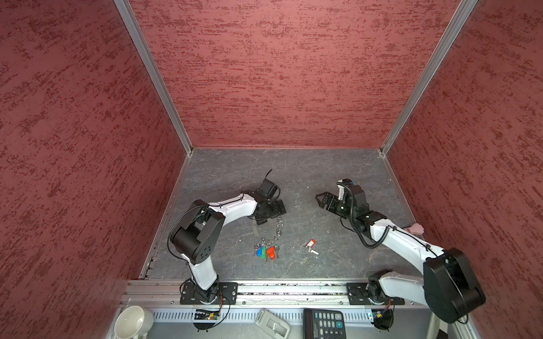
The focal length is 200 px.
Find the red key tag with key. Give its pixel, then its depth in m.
(311, 243), 0.872 m
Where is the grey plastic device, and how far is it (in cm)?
(276, 326), 68.1 cm
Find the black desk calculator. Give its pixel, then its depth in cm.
(317, 324), 67.5 cm
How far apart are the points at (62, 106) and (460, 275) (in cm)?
105.3
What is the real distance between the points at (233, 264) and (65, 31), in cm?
88.7
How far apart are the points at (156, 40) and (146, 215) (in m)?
0.718
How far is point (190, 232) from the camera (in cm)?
49.0
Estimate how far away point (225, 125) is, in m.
1.141
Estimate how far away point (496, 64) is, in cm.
64.2
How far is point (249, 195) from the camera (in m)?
0.686
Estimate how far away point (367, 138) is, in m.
1.211
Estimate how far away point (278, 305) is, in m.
0.739
